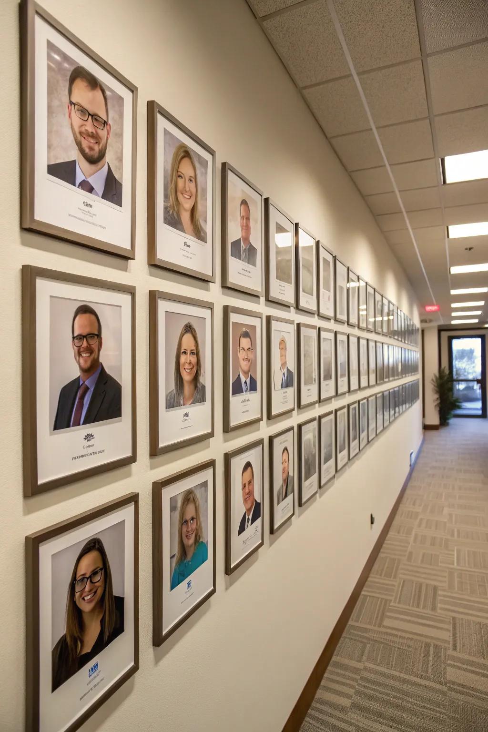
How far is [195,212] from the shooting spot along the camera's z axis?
3.59ft

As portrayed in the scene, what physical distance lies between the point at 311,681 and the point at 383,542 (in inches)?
77.1

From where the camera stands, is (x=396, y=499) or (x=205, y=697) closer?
(x=205, y=697)

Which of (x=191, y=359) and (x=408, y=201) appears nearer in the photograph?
(x=191, y=359)

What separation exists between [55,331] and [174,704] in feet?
2.84

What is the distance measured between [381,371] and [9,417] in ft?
11.2

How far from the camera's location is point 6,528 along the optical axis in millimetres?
644

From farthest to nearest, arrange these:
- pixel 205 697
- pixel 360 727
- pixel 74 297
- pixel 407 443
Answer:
pixel 407 443 → pixel 360 727 → pixel 205 697 → pixel 74 297

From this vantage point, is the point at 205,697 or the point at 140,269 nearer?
the point at 140,269

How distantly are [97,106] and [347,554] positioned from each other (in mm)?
2506

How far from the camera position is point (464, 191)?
300cm

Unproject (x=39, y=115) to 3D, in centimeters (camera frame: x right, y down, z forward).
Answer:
(-30, -37, 68)

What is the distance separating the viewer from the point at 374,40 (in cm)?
161

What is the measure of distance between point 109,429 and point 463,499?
5.13 metres

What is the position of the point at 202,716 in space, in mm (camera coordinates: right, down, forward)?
(-102, 854, 1121)

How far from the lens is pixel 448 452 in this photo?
307 inches

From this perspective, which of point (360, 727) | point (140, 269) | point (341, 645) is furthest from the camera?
point (341, 645)

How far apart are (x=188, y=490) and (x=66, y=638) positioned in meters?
0.40

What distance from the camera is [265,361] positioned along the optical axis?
1523 mm

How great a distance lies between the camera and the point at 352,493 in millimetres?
2729

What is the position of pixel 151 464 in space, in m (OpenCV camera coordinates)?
(-0.19, 0.21, 0.96)

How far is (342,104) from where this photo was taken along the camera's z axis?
2.01 m

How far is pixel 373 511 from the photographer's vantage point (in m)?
3.37
